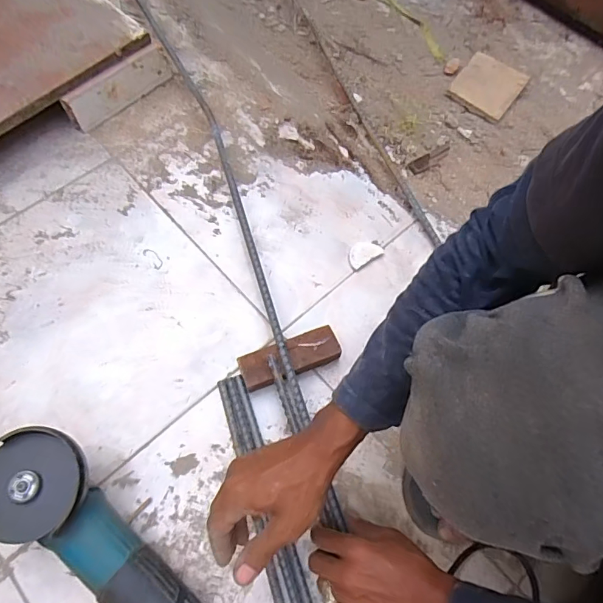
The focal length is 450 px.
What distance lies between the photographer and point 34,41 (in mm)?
717

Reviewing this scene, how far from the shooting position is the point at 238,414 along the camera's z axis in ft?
1.829

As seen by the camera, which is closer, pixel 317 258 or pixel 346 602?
pixel 346 602

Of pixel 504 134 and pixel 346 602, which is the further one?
pixel 504 134

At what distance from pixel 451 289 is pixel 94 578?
42.7cm

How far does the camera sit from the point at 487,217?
1.135 feet

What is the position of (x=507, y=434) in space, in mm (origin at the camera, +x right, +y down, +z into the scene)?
(82, 53, 180)

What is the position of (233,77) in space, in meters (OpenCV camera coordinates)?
(-0.122, -0.400, 0.810)

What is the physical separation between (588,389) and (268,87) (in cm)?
77.6

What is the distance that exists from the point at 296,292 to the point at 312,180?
0.660 ft

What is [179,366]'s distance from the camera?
0.589 m

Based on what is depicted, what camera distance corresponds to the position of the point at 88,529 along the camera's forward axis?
44.6cm

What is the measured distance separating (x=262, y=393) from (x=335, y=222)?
282mm

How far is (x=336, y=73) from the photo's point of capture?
0.804 metres

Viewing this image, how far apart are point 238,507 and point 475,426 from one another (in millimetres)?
236

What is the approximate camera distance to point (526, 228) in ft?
0.995

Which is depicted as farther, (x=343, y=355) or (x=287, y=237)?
(x=287, y=237)

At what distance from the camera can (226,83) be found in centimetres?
80.4

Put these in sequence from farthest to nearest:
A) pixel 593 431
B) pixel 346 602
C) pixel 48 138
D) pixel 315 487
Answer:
1. pixel 48 138
2. pixel 346 602
3. pixel 315 487
4. pixel 593 431

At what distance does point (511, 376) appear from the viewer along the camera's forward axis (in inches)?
7.40

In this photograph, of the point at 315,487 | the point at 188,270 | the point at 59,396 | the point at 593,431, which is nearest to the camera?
the point at 593,431

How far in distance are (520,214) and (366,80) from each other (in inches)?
23.99

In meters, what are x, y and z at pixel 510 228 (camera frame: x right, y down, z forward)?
(0.145, -0.050, 0.313)
